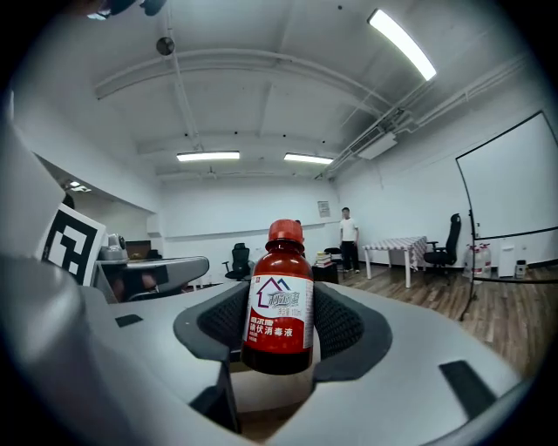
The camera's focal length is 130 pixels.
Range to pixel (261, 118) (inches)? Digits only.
95.6
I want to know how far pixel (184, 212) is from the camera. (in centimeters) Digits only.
353.0
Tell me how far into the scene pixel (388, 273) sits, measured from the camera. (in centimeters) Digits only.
256.6
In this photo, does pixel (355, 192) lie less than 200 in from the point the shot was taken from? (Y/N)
Y
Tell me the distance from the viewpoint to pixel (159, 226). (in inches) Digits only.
123.0
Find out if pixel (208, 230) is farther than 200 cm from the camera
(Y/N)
Y
